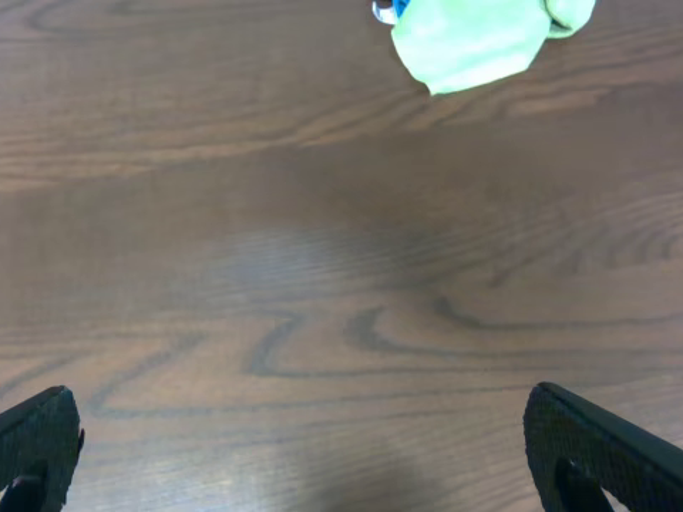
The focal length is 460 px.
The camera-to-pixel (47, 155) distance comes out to 0.453 metres.
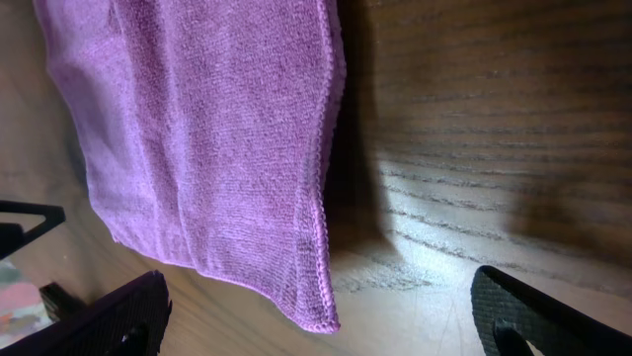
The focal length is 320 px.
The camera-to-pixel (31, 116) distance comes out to 0.364 metres.
